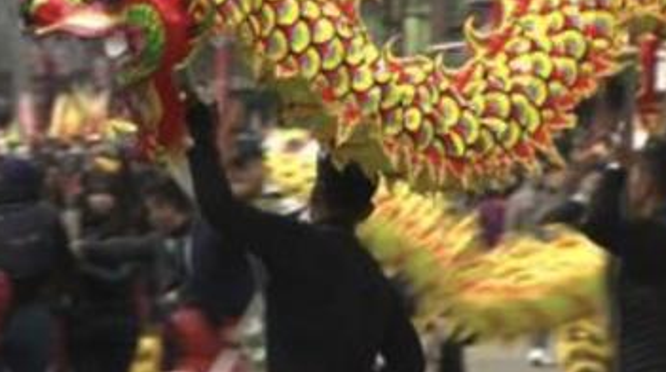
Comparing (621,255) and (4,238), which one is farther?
(4,238)

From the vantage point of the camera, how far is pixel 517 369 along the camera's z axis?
62.0 feet

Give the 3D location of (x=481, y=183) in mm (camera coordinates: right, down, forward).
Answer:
(433, -8, 7141)

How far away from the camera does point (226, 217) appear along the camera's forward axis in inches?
250

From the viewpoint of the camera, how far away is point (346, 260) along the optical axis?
6501 millimetres

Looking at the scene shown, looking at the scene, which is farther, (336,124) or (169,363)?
(169,363)

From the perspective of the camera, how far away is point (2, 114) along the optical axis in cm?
4037

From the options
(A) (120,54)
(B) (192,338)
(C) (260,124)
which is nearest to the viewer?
(A) (120,54)

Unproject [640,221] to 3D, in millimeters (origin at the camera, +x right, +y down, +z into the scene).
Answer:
(912, 104, 7247)

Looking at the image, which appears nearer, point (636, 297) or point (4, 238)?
point (636, 297)

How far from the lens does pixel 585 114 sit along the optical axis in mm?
8515

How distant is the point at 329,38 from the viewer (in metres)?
6.79

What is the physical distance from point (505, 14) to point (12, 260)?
13.2 feet

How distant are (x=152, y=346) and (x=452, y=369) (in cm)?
170

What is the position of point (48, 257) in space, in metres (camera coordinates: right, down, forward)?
(-1.29, 0.32, 11.10)

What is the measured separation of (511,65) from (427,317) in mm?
1890

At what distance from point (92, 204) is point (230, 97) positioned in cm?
341

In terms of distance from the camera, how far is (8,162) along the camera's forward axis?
1157cm

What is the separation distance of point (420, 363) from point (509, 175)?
29.7 inches

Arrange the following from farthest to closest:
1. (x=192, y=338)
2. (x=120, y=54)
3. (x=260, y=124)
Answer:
(x=260, y=124) → (x=192, y=338) → (x=120, y=54)

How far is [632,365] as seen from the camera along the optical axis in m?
7.43

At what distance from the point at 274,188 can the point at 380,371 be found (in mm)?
4243

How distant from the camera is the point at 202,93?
6729 millimetres
